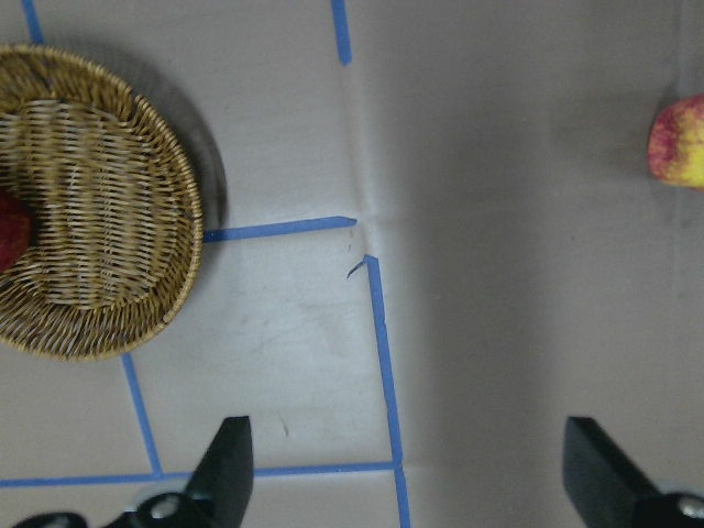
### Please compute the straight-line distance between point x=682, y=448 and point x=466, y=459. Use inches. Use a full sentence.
The actual distance between point x=682, y=448 and point x=466, y=459 is close to 7.4in.

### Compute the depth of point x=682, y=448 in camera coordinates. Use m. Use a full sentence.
The distance from the camera to point x=682, y=448 is 0.453m.

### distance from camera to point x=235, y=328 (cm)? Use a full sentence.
Point x=235, y=328 lies at roughly 45.3cm from the camera.

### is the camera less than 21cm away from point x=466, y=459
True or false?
False

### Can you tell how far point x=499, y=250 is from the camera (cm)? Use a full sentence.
The estimated depth of point x=499, y=250 from the camera is 41.4cm.

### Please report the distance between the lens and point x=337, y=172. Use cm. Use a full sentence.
The range from the camera to point x=337, y=172 is 40.6cm.

